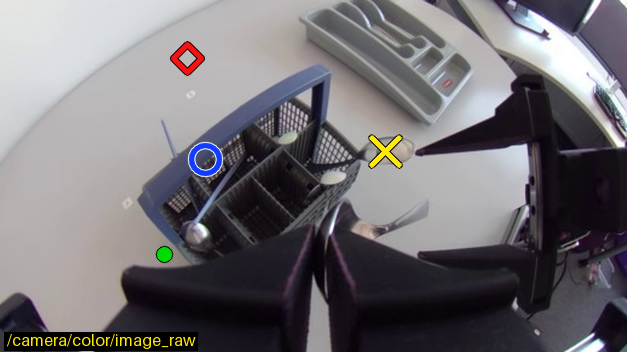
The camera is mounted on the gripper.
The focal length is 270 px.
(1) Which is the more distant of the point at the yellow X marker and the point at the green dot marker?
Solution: point at the green dot marker
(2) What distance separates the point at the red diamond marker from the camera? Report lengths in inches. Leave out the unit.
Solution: 20.0
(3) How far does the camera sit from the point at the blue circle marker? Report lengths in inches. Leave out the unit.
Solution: 7.6
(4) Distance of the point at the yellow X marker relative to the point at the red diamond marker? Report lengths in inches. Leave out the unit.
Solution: 18.6
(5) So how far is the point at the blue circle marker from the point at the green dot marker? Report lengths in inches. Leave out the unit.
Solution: 9.7
